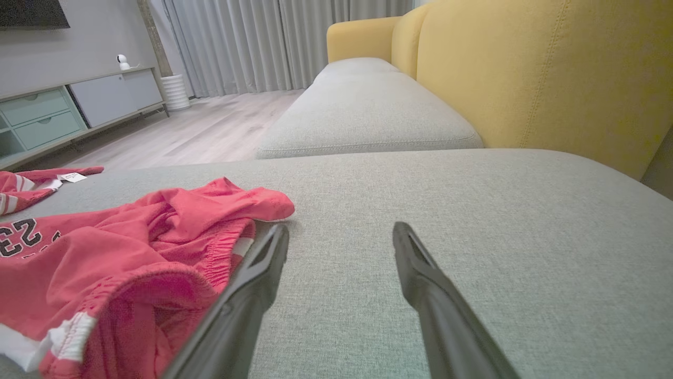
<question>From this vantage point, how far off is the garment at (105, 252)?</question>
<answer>18 centimeters</answer>
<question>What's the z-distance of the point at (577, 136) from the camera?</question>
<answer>47 centimeters</answer>
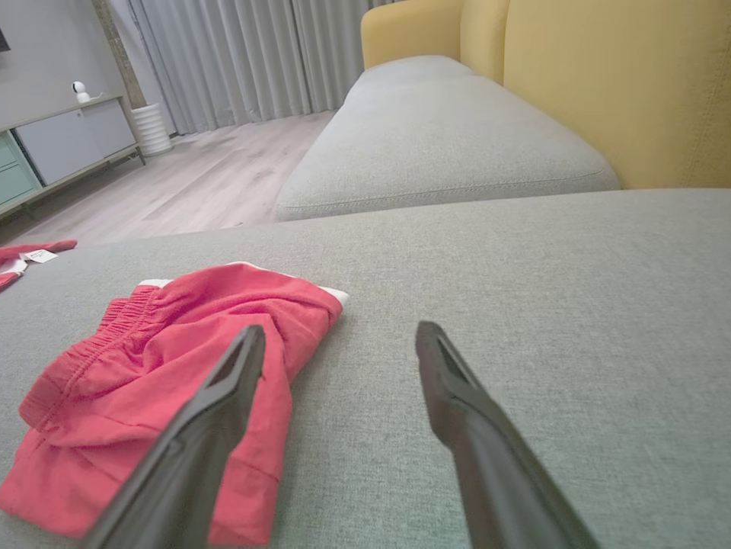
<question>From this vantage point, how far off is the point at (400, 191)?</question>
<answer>60 centimeters</answer>
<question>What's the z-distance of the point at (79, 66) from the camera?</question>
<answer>264 centimeters</answer>
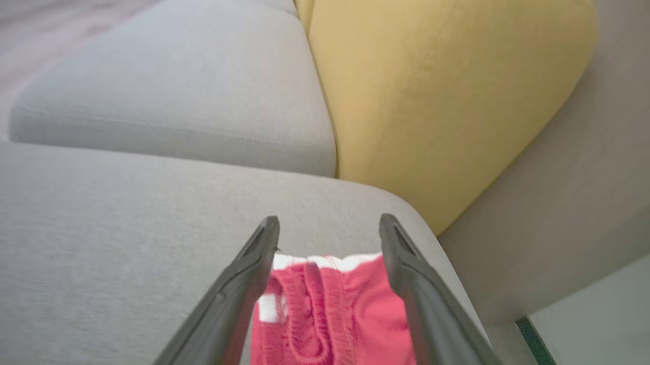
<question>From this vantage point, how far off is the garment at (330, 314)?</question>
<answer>17 centimeters</answer>
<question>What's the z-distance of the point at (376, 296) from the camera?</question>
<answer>20 centimeters</answer>
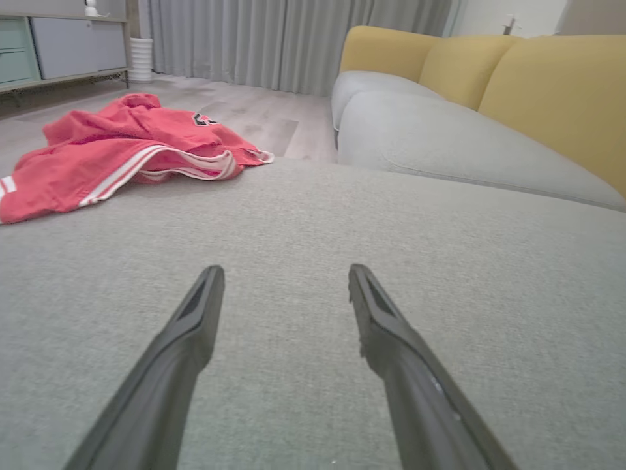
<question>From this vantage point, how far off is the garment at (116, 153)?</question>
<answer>29 centimeters</answer>
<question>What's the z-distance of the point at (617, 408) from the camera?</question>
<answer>18 centimeters</answer>
